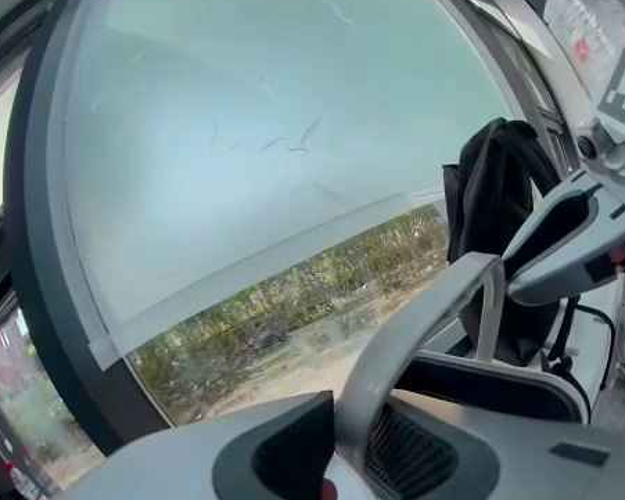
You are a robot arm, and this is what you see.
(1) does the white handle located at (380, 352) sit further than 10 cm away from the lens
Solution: No.
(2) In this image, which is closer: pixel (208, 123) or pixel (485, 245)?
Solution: Pixel (485, 245).
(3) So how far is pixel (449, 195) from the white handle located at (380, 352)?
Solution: About 43.1 cm.
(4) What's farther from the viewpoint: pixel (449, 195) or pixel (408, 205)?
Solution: Pixel (408, 205).
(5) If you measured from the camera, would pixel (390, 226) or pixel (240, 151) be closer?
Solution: Pixel (240, 151).
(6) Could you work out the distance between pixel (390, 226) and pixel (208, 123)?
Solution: About 42.4 cm.
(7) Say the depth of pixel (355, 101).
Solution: About 44.6 cm.
